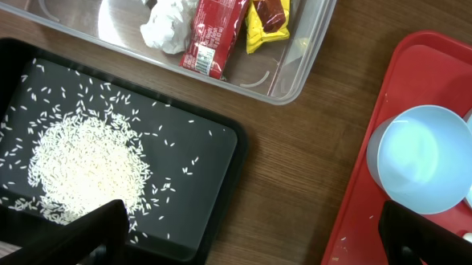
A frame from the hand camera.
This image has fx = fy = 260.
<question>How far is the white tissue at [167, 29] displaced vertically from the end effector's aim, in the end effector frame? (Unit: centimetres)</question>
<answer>up 4.2 cm</answer>
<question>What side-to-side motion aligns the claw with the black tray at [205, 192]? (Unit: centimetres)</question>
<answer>left 5.7 cm</answer>
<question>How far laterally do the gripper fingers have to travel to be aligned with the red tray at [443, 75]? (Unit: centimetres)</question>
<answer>right 24.2 cm</answer>
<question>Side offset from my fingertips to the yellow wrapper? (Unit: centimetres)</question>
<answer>right 1.3 cm</answer>
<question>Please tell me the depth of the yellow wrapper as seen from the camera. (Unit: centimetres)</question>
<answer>approx. 26.7 cm</answer>
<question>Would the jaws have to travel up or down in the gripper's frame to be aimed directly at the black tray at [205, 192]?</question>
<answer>down</answer>
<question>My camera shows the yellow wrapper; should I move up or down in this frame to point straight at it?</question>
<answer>up</answer>
